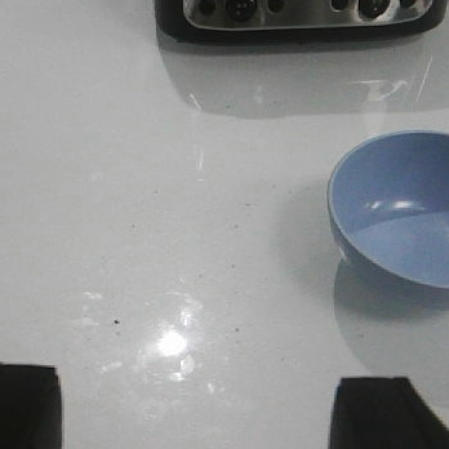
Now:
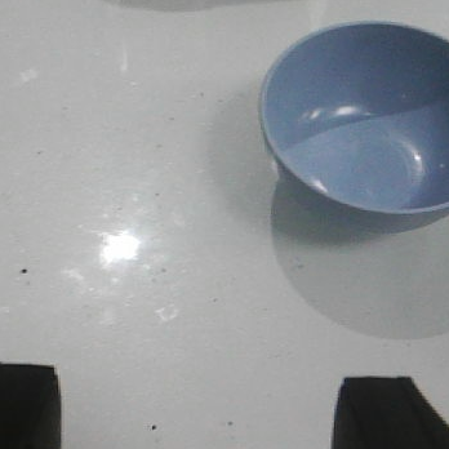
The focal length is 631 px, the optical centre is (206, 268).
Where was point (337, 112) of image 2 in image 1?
[395, 205]
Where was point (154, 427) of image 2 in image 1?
out of view
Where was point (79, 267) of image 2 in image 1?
[162, 323]
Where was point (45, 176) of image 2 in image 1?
[136, 245]
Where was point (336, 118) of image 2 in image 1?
[394, 210]
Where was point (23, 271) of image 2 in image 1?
[114, 324]
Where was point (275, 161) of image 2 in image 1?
[340, 240]
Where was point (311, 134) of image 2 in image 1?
[371, 223]
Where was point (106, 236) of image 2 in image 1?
[187, 298]
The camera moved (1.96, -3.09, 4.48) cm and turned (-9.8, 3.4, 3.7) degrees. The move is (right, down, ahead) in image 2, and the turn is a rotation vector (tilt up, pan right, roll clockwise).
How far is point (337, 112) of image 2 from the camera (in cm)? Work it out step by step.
Same point in image 1: (395, 205)
Lens distortion: small
Without the rotation = (395, 205) rotated by (9.8, -3.4, -3.7) degrees = (352, 84)
Disparity in y = 84 - 112 = -28 px
Pixels from centre = 84 - 268 = -184 px
Depth = (focal length * move down - pixels from centre * move ahead) / disparity = (631 * (-3.09) - (-184) * 4.48) / (-28) = (-1949.79 - (-824.32)) / (-28) = -1125.47 / (-28) = 40.2 cm
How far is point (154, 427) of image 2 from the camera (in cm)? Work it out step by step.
Same point in image 1: out of view, so can't triangulate
Estimated depth: about 31.6 cm
